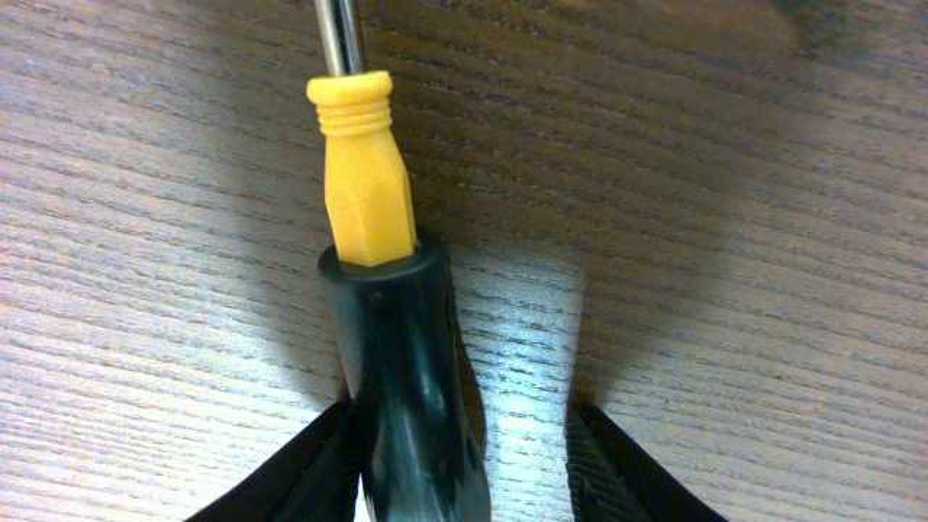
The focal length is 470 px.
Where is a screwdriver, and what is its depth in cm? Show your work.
Pixel: (384, 270)
Endpoints: (321, 274), (446, 252)
Size in pixels = sqrt((446 - 321)**2 + (274 - 252)**2) = 127 px
Actual size ~ 1.8 cm
Distance = focal length * actual size / size in pixels = 470 * 1.8 / 127 = 6.7 cm
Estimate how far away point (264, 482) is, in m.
0.062
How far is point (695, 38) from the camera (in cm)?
6.4
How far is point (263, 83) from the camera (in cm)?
6.8
